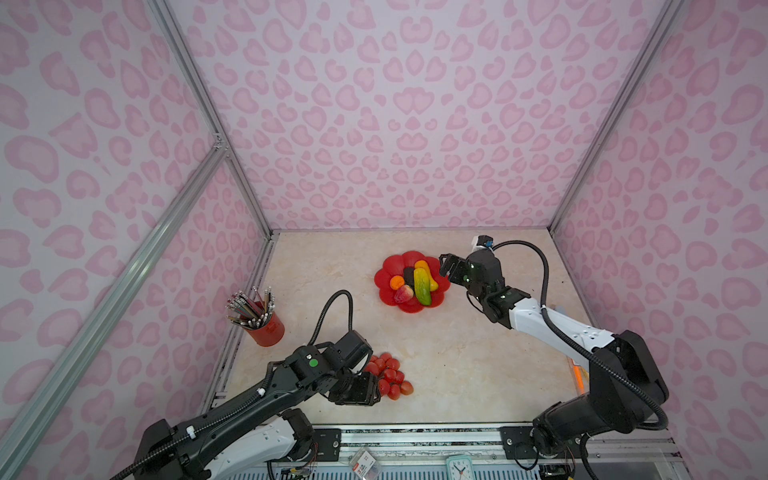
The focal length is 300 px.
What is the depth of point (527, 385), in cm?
84.8
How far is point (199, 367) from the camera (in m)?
0.857
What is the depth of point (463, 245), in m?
1.193
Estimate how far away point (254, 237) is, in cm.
119.0
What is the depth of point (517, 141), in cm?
98.2
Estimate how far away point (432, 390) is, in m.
0.835
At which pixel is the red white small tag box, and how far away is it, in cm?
(364, 459), 70.7 cm
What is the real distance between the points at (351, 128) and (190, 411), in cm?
93.6
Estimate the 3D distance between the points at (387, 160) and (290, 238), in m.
0.509
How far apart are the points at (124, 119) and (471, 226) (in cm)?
110.9
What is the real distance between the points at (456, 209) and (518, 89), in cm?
45.7
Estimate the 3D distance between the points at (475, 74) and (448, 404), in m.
0.919
